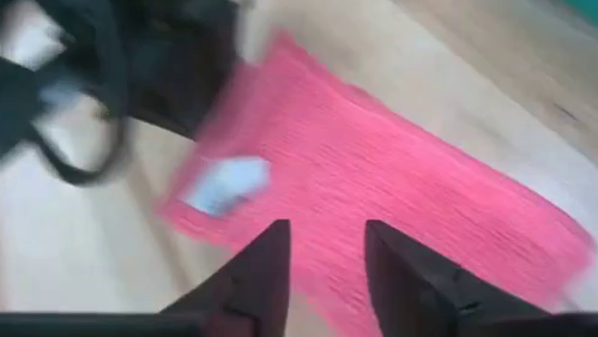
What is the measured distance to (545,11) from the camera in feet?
0.624

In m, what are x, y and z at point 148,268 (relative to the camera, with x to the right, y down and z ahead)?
(-0.085, 0.056, 0.215)

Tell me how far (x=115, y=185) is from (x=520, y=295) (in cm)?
22.9

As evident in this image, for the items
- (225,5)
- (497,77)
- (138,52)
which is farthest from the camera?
(497,77)

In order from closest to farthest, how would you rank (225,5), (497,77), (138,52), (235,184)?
(138,52), (225,5), (497,77), (235,184)

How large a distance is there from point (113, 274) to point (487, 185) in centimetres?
20.4

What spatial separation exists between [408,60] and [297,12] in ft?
0.272

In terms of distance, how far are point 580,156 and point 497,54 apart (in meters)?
0.061

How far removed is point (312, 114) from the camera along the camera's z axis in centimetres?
21.4

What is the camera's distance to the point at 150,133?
25.3 centimetres

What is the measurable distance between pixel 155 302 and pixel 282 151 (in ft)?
0.347

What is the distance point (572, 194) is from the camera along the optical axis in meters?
0.158

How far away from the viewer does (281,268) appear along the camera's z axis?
7.9 centimetres

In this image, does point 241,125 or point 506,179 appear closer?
point 506,179

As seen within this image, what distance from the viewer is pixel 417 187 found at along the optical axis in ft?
0.591

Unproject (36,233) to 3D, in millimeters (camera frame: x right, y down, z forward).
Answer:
(-178, 44, 257)

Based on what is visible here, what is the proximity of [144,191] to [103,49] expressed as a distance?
123 millimetres

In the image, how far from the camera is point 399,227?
176 mm

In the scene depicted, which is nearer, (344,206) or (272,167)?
(344,206)

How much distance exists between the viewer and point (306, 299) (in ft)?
0.587

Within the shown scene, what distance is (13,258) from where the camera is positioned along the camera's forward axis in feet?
0.838

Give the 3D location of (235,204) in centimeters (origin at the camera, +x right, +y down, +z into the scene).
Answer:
(-3.5, 1.9, 21.0)
